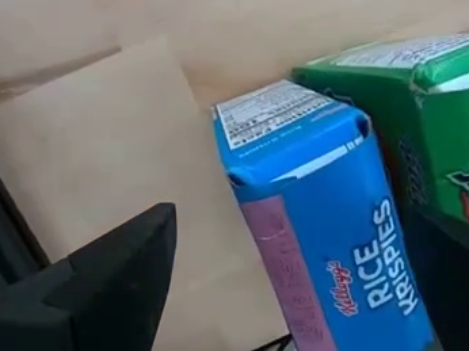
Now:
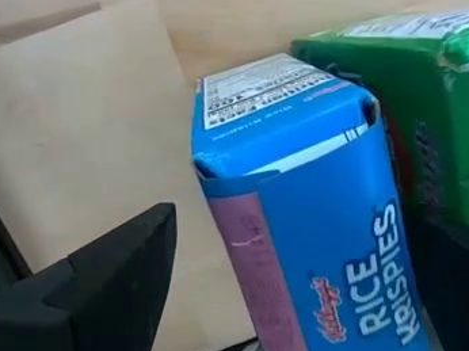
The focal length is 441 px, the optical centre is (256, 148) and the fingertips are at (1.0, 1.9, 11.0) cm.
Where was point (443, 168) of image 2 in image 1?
[423, 171]
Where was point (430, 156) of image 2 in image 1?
[412, 162]
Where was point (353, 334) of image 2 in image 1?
[363, 307]
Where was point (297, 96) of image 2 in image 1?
[304, 118]
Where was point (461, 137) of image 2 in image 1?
[433, 145]
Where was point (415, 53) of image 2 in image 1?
[392, 80]
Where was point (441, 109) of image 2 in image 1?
[416, 123]
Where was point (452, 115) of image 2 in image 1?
[424, 128]
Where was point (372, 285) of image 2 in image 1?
[375, 265]
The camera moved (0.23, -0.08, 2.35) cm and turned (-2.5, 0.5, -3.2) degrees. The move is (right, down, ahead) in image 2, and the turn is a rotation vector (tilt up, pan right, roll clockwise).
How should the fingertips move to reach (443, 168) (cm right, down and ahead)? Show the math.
Same point in image 1: (423, 171)
Lens distortion: small
Corrected for the turn = (423, 171) rotated by (2.5, -0.5, 3.2) degrees = (417, 161)
Disparity in x = 417 - 443 = -26 px
Pixels from centre = 417 - 256 = 161 px
Depth = (focal length * move right - pixels from centre * move ahead) / disparity = (441 * 0.23 - 161 * 2.35) / (-26) = (101.43 - 378.35) / (-26) = -276.92 / (-26) = 10.7 cm
Right of the camera = (x - centre x) * depth / focal length = (443 - 256) * 10.7 / 441 = 4.5 cm
Down from the camera = (y - centre y) * depth / focal length = (168 - 148) * 10.7 / 441 = 0.5 cm
Offset = (right, down, depth) - fingertips = (4.5, 0.5, 10.7) - (1.0, 1.9, 11.0) = (3.5, -1.4, -0.3) cm
Is that point where the fingertips would close? maybe
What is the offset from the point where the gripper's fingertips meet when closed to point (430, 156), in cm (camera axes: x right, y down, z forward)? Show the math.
Same point in image 1: (412, 162)
Lens distortion: small
Corrected for the turn = (412, 162) rotated by (2.5, -0.5, 3.2) degrees = (407, 151)
Disparity in x = 407 - 430 = -23 px
Pixels from centre = 407 - 256 = 151 px
Depth = (focal length * move right - pixels from centre * move ahead) / disparity = (441 * 0.23 - 151 * 2.35) / (-23) = (101.43 - 354.85) / (-23) = -253.42 / (-23) = 11.0 cm
Right of the camera = (x - centre x) * depth / focal length = (430 - 256) * 11.0 / 441 = 4.3 cm
Down from the camera = (y - centre y) * depth / focal length = (156 - 148) * 11.0 / 441 = 0.2 cm
Offset = (right, down, depth) - fingertips = (4.3, 0.2, 11.0) - (1.0, 1.9, 11.0) = (3.3, -1.7, 0.0) cm
Is that point where the fingertips would close? maybe
